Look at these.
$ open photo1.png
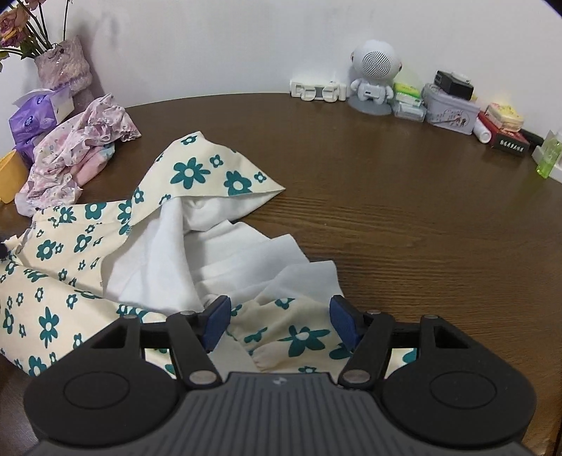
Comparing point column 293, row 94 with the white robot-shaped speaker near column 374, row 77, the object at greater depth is point column 293, row 94.
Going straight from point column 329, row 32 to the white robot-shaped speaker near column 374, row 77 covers 122 mm.
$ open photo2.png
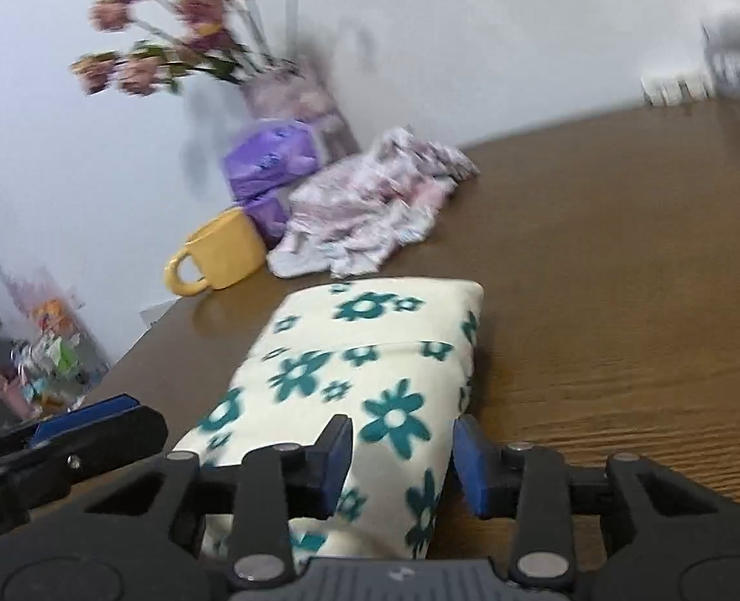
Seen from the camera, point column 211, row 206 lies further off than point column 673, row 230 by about 761 mm.
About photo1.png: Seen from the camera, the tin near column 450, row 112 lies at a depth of 352 mm.
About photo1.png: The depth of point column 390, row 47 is 315 mm.
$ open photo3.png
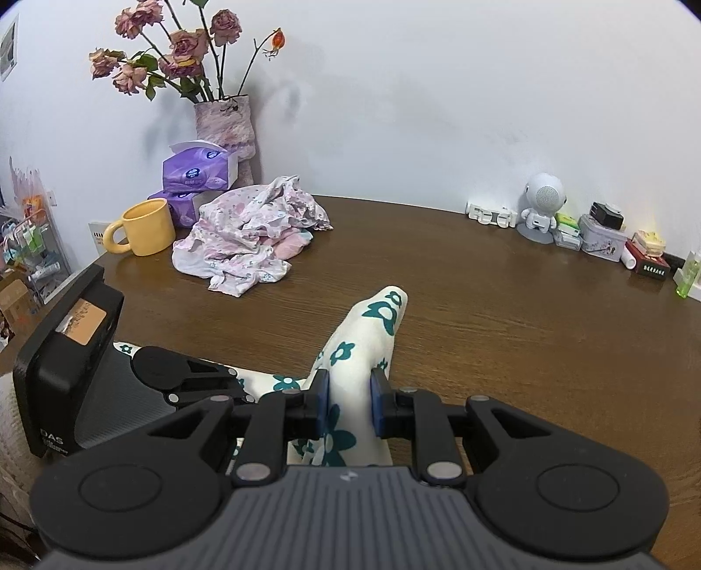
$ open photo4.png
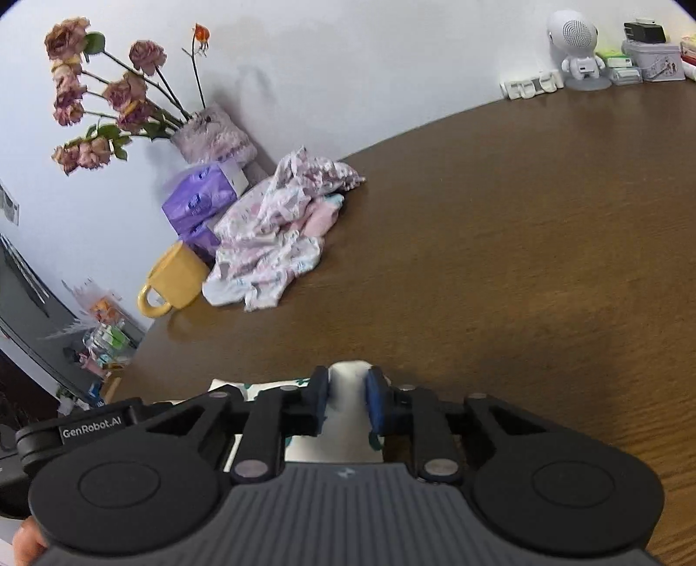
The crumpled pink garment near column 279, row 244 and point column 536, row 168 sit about 292 mm from each other.
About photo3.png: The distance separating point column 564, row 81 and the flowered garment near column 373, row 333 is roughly 655 mm.
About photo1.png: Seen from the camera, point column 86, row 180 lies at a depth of 306 mm.
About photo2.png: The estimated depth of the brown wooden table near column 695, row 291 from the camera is 234 mm.
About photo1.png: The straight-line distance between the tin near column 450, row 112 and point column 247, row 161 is 373 mm.
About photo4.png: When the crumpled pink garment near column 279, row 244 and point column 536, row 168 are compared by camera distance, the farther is the crumpled pink garment near column 279, row 244.
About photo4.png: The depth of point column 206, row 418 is 73 mm.
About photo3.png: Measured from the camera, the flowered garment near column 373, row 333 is 148 mm away.
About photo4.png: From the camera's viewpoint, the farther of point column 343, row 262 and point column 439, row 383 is point column 343, row 262.
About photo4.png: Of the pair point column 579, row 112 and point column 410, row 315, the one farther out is point column 579, row 112.
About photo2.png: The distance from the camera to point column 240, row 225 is 619 mm.
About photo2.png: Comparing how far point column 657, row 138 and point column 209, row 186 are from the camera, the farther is point column 209, row 186.
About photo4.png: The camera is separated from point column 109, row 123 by 491 mm.
